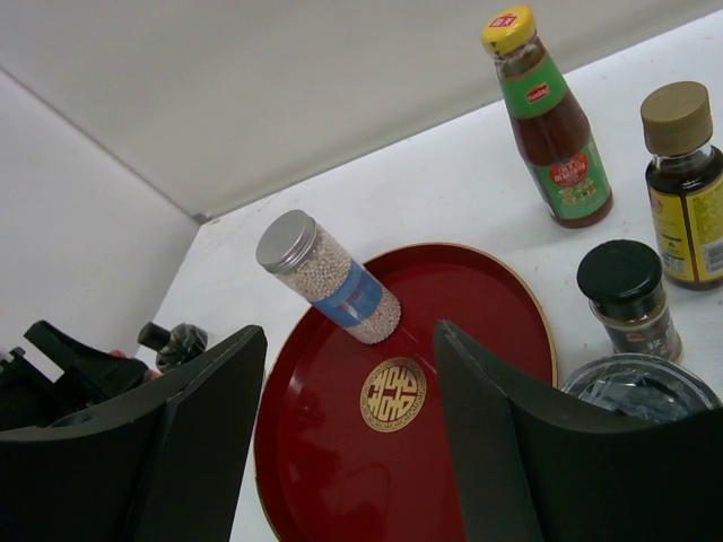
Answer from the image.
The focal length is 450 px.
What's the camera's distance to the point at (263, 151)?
Roughly 0.774 m.

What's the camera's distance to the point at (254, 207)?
Roughly 0.814 m.

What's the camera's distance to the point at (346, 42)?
Roughly 0.569 m.

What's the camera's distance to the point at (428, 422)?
Roughly 0.366 m.

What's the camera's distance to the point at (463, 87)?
Roughly 0.589 m.

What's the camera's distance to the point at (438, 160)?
Roughly 0.561 m.

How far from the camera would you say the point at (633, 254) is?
Its depth is about 0.233 m.

